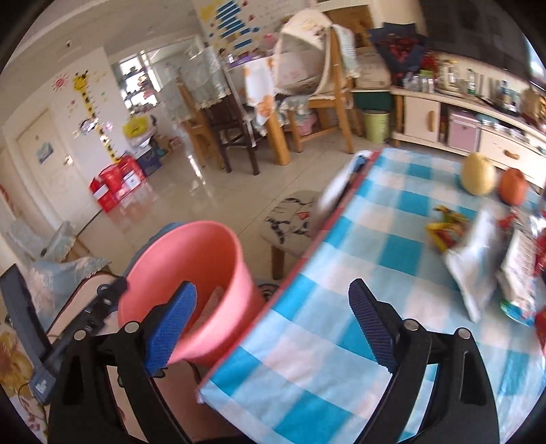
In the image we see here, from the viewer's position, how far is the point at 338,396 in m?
0.144

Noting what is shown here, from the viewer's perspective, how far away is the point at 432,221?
0.833ft

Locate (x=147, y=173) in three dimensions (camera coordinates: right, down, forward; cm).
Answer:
(-177.2, -72.8, 247.7)

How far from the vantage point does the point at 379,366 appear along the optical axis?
0.502 ft

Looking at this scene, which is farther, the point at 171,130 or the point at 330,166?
the point at 171,130

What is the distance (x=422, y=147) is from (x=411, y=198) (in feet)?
4.208

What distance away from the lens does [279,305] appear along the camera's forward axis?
9.08 inches

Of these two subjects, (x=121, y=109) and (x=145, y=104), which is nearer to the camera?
(x=121, y=109)

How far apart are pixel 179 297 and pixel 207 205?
135.5 centimetres

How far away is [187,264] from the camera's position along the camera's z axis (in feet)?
1.148

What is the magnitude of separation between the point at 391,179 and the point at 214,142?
146.5cm

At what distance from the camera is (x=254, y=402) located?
157mm

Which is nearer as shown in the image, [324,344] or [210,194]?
[324,344]

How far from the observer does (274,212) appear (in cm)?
67.5

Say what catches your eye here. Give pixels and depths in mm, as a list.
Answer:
- checked tablecloth [341, 341]: 186 mm

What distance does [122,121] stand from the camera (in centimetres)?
216.6

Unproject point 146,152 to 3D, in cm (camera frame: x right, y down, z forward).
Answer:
(-178.3, -101.9, 240.9)

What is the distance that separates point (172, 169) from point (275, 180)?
1.637 m
